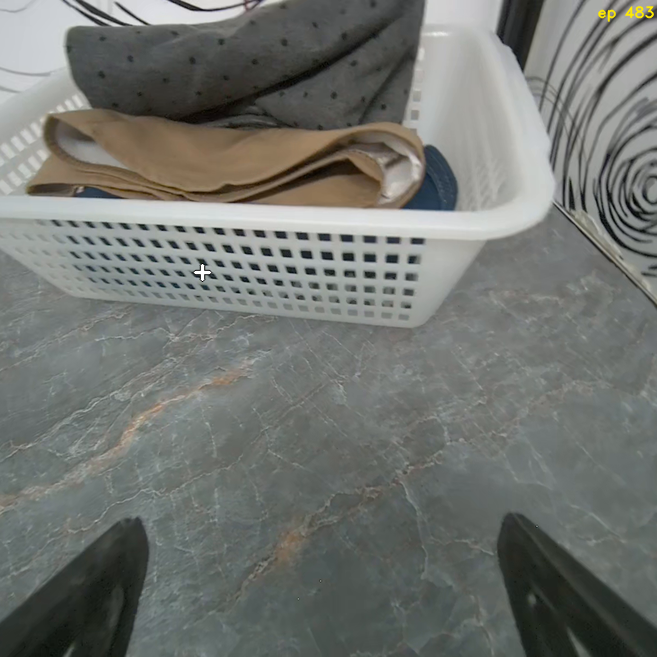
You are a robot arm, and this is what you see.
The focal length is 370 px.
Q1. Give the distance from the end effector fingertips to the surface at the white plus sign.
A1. Around 17.1 cm to the surface at the white plus sign.

